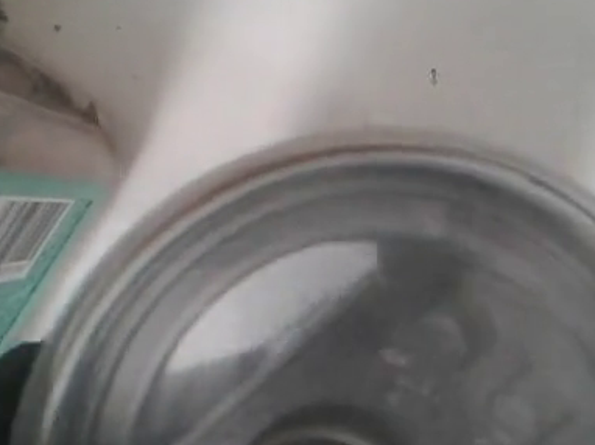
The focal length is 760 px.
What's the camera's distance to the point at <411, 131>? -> 19.9 cm or so.
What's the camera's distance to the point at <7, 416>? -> 10.0 cm or so.
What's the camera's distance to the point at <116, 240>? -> 20.6 cm or so.
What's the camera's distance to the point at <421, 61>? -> 19.9 cm or so.
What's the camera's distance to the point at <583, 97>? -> 19.5 cm or so.
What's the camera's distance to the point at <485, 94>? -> 19.7 cm or so.
